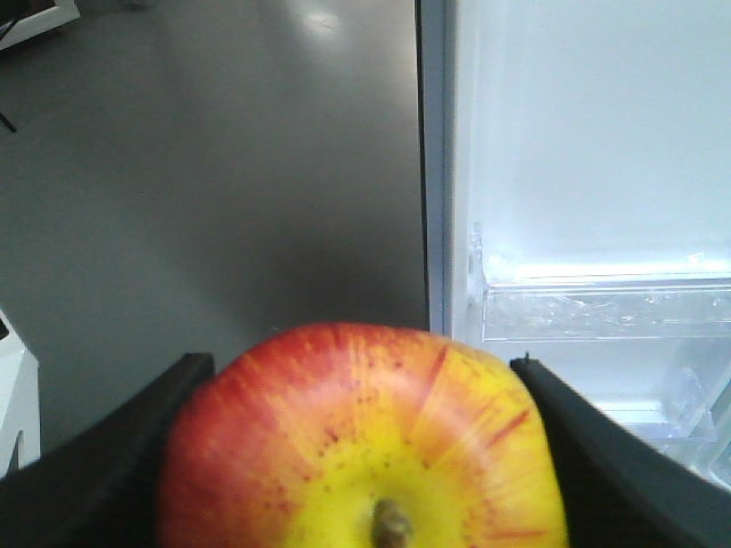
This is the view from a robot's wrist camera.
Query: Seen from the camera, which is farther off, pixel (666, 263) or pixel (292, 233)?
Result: pixel (292, 233)
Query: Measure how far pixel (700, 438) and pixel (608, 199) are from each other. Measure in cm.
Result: 40
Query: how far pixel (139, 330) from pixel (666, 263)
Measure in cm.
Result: 130
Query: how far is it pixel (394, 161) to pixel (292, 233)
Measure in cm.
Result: 45
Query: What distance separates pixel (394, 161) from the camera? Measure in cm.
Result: 189
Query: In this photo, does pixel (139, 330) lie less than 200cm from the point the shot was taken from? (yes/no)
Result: yes
